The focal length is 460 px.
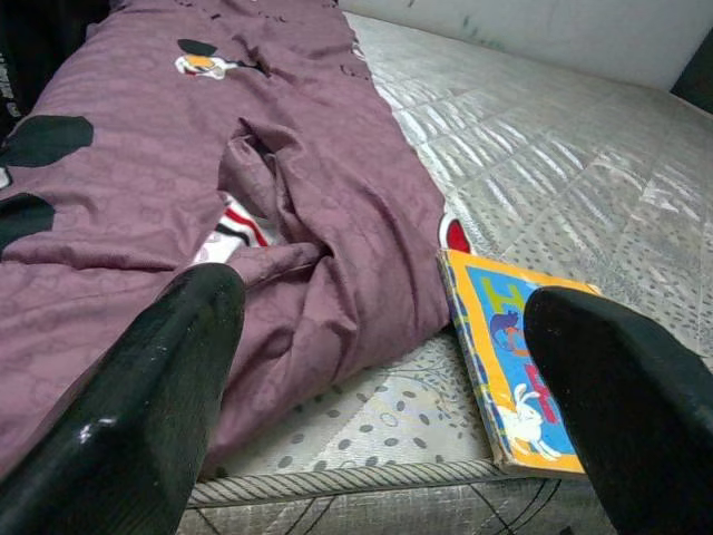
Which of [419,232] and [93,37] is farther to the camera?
[93,37]

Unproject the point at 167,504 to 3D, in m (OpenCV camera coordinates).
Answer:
(-0.028, 0.035, 0.066)

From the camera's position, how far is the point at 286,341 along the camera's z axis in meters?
0.215

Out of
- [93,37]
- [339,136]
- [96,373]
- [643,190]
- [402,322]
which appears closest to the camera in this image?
[96,373]

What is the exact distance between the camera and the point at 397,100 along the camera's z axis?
76.0 centimetres

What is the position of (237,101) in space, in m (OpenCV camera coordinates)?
(-0.147, -0.196, 0.537)

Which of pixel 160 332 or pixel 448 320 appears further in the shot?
pixel 448 320

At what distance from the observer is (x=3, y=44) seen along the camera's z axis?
2.919ft

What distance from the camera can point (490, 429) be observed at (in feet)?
0.863

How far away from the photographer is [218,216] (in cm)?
26.4

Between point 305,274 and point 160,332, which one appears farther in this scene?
point 305,274

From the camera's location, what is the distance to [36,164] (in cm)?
36.1

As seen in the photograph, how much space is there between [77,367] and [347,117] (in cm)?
45.2

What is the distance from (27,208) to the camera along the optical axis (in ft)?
0.979

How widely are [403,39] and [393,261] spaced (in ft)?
3.548

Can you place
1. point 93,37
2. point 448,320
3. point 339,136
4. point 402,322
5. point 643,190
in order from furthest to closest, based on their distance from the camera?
point 643,190, point 93,37, point 339,136, point 448,320, point 402,322

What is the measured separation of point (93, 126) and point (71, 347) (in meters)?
0.290

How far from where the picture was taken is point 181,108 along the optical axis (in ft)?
1.587

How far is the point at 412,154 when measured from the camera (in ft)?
1.640

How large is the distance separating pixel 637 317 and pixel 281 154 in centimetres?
24.8

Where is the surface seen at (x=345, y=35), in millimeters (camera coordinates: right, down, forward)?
(-30, -465, 906)

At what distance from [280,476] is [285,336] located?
0.236ft

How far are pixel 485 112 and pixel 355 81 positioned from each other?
285mm
